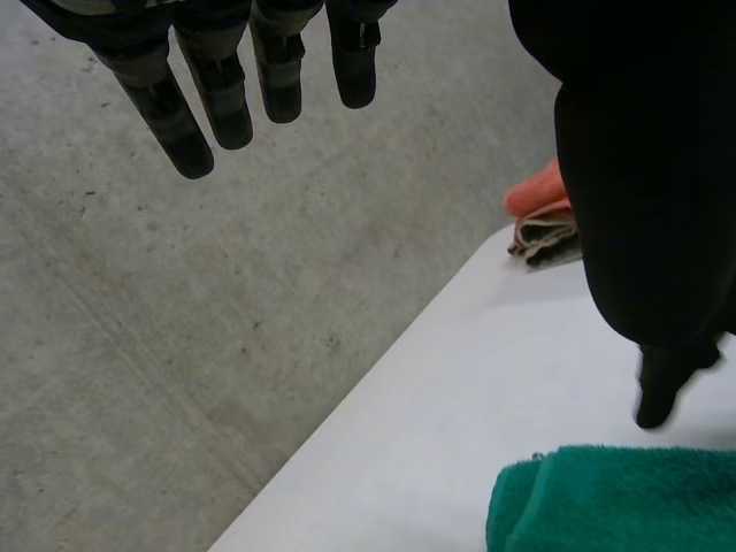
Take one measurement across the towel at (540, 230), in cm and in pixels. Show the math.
Physical size ≈ 11.5 cm
Edges: (528, 180), (549, 264)
Size in the image = √((549 - 528)² + (264 - 180)²) = 87 px
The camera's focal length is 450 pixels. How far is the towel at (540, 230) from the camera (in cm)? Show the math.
Depth = focal length · physical size / size in the image = 450 · 11.5 / 87 = 59.5 cm
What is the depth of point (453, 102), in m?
0.972
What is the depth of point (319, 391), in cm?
65.4
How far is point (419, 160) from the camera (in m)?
0.877
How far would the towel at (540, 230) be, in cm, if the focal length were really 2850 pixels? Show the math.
Depth = focal length · physical size / size in the image = 2850 · 11.5 / 87 = 376.7 cm
